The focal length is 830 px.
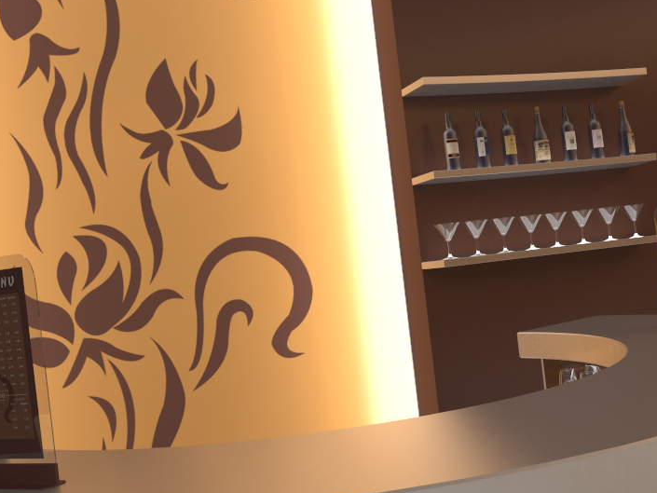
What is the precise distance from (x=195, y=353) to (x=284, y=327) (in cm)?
52

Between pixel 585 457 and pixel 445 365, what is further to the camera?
pixel 445 365

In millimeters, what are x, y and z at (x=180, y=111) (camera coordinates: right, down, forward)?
(-772, -706, 4400)

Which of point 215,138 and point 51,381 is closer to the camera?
point 51,381

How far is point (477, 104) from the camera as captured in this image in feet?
13.9

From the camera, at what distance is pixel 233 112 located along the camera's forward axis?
453 centimetres

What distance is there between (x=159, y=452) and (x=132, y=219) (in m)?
2.72

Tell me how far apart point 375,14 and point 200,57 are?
170 cm

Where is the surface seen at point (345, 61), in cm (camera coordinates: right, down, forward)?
(10, -108, 486)

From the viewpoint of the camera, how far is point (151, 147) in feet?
14.2

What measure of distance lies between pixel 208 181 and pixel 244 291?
0.62 metres

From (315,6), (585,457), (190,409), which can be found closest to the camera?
(585,457)

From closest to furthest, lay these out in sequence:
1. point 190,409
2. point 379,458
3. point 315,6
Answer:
point 379,458
point 190,409
point 315,6

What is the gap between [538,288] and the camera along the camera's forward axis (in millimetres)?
4277

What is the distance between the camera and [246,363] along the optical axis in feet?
14.6

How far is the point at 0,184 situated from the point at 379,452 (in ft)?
10.2

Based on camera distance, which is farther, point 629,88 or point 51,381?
point 629,88

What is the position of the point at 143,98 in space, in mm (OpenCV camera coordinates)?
(-945, -757, 4317)

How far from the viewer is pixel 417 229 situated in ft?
13.5

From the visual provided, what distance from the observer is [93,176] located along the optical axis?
13.7 ft

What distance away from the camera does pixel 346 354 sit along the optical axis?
4.72 metres

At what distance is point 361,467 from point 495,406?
47 centimetres

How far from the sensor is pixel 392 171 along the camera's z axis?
18.7 feet
